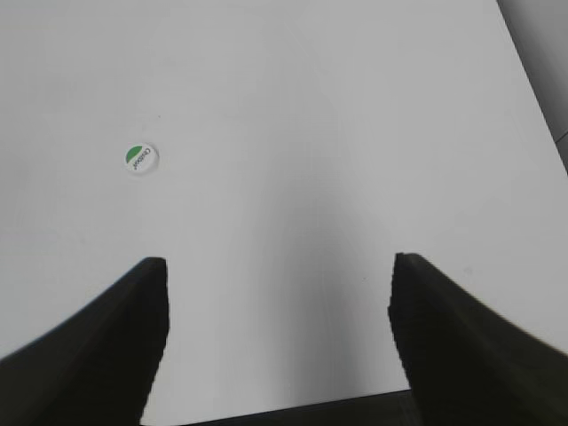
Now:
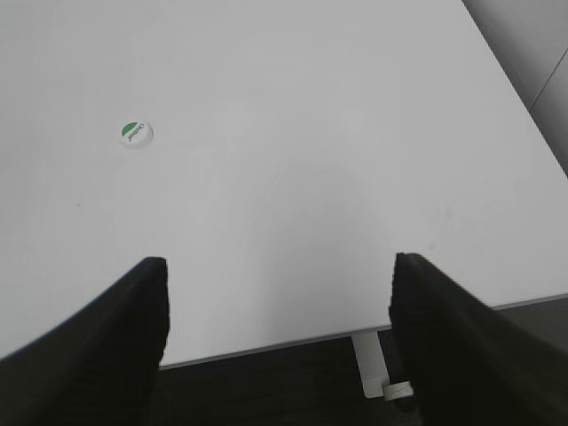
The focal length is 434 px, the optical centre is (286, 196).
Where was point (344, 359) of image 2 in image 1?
hidden
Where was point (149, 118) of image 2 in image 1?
[154, 139]
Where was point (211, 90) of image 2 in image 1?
[222, 108]
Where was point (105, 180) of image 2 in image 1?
[108, 212]
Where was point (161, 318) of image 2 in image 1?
on the gripper
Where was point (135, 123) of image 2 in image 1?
[140, 147]
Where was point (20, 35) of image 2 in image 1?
[6, 23]
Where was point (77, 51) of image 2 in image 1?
[72, 49]
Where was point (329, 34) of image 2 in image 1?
[352, 45]
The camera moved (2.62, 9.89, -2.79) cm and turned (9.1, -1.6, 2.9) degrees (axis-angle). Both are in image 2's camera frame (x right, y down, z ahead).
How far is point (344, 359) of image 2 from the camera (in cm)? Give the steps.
Same point in image 1: hidden, so can't triangulate
Depth by eye ≈ 104.1 cm
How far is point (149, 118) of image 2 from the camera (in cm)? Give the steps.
Same point in image 1: (154, 139)
Lens distortion: small
With the camera's turn undone = (154, 139) rotated by (-9.1, 1.6, -2.9) degrees = (167, 215)
Shift in y = 215 − 118 = 97 px
Pixels from centre = 215 − 196 = 19 px
Depth = (focal length × move down − pixels from centre × move ahead) / shift = (434 × 9.89 − 19 × (-2.79)) / 97 = (4292.26 − (-53.01)) / 97 = 4345.27 / 97 = 44.8 cm
